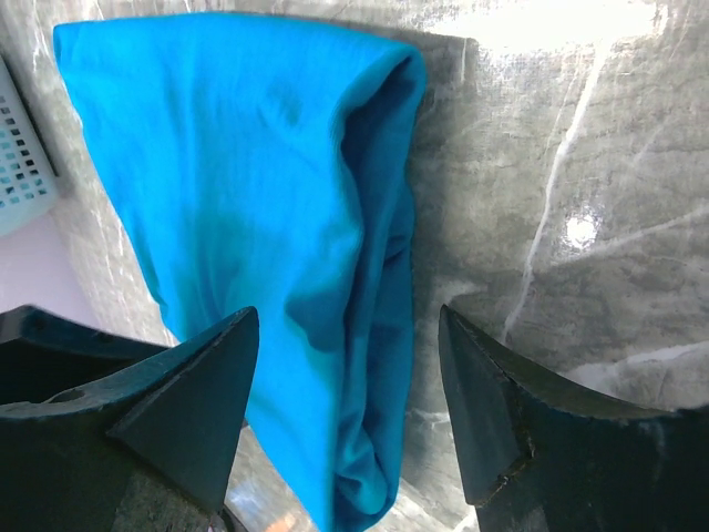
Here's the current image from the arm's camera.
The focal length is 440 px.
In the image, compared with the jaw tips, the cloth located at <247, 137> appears higher.
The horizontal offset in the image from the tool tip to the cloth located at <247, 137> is 3.4 cm left.
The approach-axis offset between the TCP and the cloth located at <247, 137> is 4.5 cm.
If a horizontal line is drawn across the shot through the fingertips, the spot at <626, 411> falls below it.
